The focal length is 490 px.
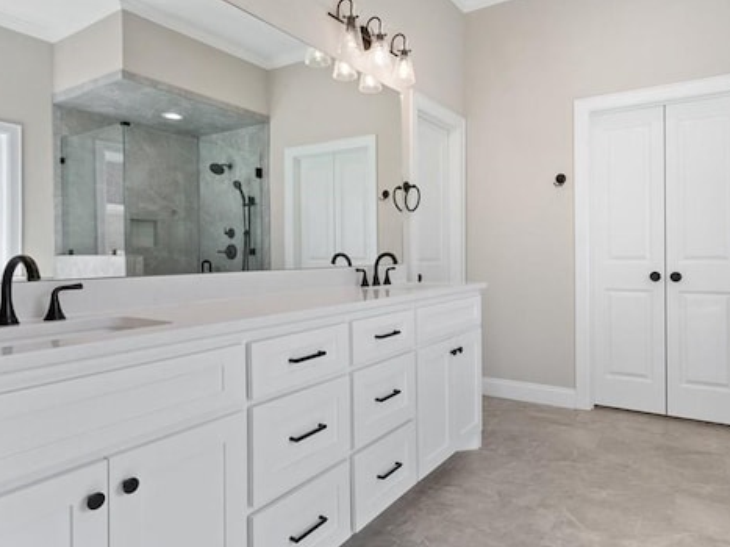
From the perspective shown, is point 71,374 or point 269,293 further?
point 269,293

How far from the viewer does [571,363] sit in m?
3.29

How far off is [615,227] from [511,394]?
1.39 metres

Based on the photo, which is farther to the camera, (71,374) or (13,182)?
(13,182)

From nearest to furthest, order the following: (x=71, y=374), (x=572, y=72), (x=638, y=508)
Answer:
(x=71, y=374), (x=638, y=508), (x=572, y=72)

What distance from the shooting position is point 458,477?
2325 mm

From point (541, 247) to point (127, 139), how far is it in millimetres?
2658

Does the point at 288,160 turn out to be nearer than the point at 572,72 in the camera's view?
Yes

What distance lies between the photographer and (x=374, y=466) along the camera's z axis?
180 centimetres

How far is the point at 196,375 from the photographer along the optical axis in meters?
1.21

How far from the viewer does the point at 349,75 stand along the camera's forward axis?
8.39ft

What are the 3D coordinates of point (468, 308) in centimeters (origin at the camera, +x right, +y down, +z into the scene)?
(52, 17, 244)

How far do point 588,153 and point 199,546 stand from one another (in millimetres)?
3080

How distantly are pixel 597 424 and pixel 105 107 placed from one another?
3.00m

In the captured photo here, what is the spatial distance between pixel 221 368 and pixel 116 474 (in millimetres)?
301

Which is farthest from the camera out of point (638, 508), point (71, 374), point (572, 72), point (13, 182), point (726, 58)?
point (572, 72)

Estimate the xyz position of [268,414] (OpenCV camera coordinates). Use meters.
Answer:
(-0.26, 0.38, 1.39)

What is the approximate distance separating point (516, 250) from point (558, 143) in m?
0.81

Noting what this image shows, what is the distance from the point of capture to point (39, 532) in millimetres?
970

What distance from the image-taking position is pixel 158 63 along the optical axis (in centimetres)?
175

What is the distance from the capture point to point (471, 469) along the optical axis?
2.40 meters

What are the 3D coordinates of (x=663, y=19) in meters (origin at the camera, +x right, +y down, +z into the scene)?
(1.88, -1.60, 2.88)

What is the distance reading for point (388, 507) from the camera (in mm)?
1993
